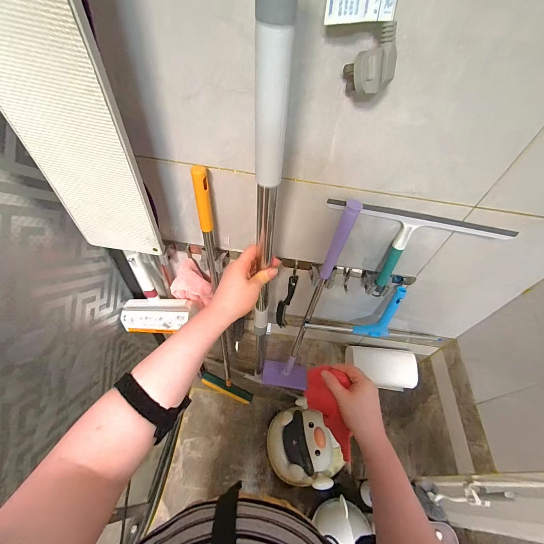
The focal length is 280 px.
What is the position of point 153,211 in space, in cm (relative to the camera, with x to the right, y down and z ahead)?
(-16.8, -8.6, 39.4)

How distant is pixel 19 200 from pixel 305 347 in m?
0.817

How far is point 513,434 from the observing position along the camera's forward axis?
0.549 metres

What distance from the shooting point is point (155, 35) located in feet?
0.934

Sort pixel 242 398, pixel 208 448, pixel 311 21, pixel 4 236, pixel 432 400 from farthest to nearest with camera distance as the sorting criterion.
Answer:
pixel 208 448 → pixel 242 398 → pixel 432 400 → pixel 4 236 → pixel 311 21

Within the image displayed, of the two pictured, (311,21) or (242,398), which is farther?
(242,398)

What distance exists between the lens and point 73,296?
47.1 cm

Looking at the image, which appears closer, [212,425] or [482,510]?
[482,510]

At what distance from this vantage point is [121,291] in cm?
62.2

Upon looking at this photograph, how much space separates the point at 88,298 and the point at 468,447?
2.898 ft

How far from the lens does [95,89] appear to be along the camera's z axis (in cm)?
25.1

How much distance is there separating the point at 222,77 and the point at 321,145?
14.2 centimetres

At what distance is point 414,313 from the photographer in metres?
0.685

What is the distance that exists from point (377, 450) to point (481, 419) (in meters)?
0.392

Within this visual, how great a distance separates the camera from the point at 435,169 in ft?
1.231

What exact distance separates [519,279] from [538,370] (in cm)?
16.8

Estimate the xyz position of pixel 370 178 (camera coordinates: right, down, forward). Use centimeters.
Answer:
(14.0, -13.3, 39.5)

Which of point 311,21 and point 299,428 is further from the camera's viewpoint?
point 299,428

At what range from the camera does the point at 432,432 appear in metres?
0.792

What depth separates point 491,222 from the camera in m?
0.430

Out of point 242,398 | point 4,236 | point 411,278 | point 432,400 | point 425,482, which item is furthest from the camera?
point 242,398

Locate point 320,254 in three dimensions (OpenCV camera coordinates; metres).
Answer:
(0.093, -0.034, 0.536)

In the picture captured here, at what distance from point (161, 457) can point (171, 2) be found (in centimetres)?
149.9
